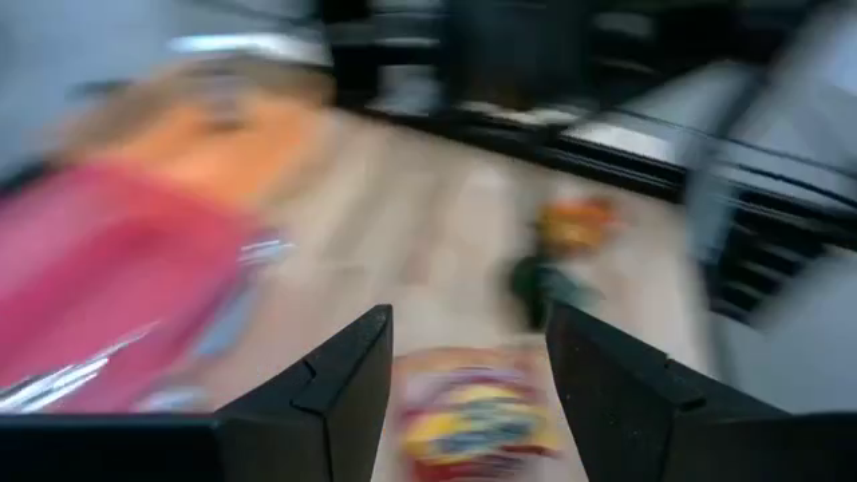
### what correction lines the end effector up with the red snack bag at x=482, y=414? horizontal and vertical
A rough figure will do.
26 millimeters right, 170 millimeters down

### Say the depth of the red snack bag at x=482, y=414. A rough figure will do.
317 millimeters

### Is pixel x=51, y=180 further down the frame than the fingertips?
no

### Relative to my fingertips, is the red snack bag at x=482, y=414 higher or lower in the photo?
lower

